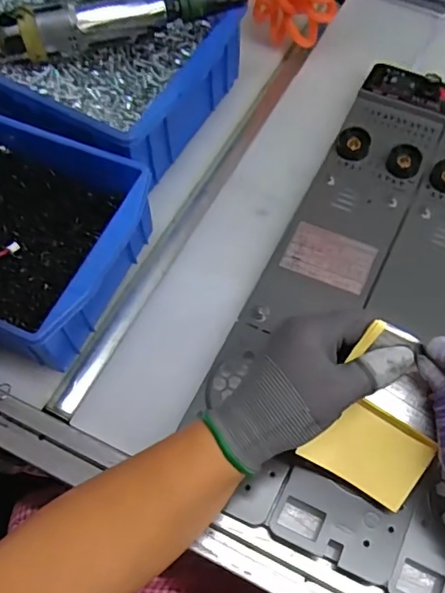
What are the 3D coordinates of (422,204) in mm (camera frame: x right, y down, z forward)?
(185, -82, 499)

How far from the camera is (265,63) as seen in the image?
613 millimetres

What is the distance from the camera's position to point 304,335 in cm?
33.6

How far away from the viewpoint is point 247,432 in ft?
1.068

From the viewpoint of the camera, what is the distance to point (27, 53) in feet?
1.596

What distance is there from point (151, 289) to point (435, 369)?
0.867ft

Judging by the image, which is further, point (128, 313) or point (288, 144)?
point (288, 144)

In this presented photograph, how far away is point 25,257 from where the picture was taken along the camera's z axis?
46.0 cm

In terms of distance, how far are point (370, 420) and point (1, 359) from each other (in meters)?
0.304

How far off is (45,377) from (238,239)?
0.696ft

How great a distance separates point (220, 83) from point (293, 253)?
0.202 m

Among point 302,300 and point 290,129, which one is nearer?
point 302,300

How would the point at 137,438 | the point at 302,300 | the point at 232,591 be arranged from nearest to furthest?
the point at 137,438
the point at 302,300
the point at 232,591

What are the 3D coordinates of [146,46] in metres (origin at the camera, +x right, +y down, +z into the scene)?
(-0.071, -0.232, 0.549)

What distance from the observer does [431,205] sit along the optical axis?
49.7 centimetres

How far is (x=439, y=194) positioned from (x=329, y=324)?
0.234 meters

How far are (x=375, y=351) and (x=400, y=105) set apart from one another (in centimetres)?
31.0

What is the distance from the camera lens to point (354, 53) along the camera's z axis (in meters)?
0.598

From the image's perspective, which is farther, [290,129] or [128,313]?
[290,129]

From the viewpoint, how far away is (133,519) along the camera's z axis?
31.0 centimetres

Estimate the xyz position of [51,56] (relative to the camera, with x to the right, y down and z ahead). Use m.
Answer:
(-0.149, -0.205, 0.506)

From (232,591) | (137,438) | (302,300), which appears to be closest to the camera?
(137,438)

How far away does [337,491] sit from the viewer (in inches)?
14.28
